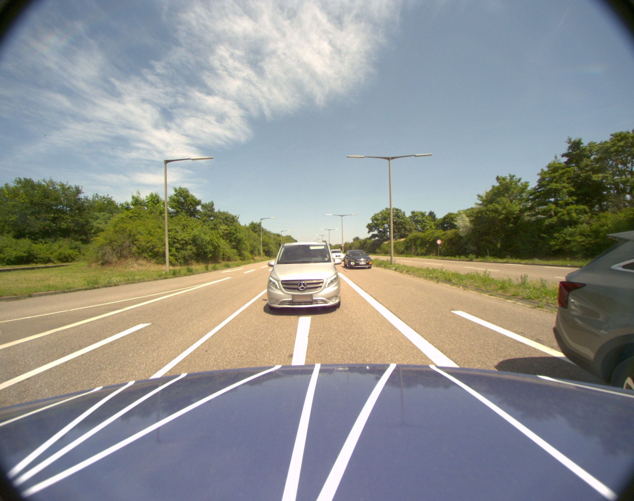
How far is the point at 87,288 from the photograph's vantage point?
11.2m

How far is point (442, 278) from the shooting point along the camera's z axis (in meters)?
10.5

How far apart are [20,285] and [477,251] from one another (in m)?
37.6

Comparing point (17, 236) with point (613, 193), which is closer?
point (613, 193)

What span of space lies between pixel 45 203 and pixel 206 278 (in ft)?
135

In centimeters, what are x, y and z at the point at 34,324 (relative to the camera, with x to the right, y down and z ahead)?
(-752, 189, 591)

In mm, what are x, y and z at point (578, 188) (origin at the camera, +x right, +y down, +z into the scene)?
(23329, -5789, 19946)

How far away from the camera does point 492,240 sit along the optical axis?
2513cm

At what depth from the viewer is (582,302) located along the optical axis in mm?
2035

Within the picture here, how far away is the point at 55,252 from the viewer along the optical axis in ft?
103

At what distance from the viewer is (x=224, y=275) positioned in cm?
1762

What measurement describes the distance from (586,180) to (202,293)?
30.1 meters

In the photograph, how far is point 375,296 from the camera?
7.90 meters

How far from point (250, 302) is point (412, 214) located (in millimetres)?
82092

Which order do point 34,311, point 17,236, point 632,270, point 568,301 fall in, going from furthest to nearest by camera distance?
1. point 17,236
2. point 34,311
3. point 568,301
4. point 632,270

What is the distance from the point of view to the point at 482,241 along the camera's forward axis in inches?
1037

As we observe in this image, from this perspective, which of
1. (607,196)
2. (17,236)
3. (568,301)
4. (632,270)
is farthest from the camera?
(17,236)

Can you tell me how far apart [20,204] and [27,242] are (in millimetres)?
7594

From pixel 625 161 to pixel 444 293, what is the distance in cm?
2401

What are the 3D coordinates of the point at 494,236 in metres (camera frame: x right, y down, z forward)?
(19.38, -1.80, 24.43)

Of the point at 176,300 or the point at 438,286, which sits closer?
the point at 176,300

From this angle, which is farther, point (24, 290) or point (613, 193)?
point (613, 193)

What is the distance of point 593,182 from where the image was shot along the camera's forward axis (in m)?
18.1
